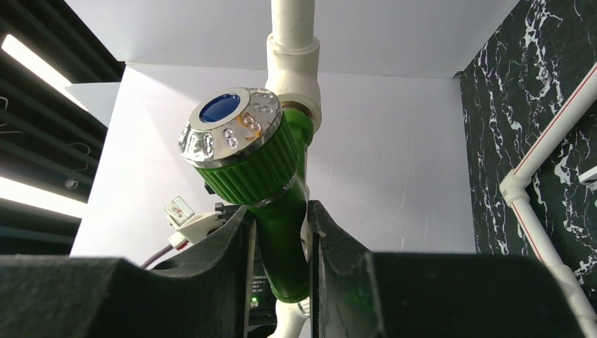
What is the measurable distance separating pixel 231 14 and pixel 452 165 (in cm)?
64.8

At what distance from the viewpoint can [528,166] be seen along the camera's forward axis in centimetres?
47.1

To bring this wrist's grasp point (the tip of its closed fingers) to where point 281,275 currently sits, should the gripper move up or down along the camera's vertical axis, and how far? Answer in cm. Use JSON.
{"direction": "down", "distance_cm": 2.7}

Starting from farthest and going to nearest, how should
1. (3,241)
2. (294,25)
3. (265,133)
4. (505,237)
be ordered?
(3,241) > (505,237) > (294,25) > (265,133)

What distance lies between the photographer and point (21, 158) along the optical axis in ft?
7.776

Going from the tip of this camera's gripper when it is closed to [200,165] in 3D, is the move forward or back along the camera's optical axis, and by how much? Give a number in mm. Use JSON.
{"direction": "back", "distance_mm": 48}

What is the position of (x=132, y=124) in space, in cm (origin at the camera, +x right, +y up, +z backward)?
(-46.2, 13.1, -84.2)

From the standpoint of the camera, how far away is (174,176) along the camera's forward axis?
2.593 feet

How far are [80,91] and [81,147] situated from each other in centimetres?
217.5

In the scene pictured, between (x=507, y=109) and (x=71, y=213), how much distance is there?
338.7cm

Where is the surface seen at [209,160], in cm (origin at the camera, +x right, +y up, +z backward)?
(-2.9, 0.4, -9.9)

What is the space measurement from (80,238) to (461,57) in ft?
3.434

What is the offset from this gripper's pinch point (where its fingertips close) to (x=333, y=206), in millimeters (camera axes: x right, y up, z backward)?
(91, -66, -597)

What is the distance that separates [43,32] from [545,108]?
3.235 meters

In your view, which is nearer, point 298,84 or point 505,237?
point 298,84

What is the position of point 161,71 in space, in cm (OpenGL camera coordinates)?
(-40.4, 29.6, -89.1)

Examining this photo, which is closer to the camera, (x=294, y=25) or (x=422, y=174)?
(x=294, y=25)

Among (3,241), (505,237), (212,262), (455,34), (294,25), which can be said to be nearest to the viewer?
(212,262)

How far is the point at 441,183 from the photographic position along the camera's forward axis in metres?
0.760

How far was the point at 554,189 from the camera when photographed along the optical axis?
0.449 m

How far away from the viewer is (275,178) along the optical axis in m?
0.109

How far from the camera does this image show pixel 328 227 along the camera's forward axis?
0.105m

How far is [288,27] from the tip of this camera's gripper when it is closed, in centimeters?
9.6

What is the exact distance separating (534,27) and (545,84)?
0.113m

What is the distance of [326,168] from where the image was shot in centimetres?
77.5

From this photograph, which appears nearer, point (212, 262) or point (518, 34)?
point (212, 262)

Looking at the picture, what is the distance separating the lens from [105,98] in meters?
1.072
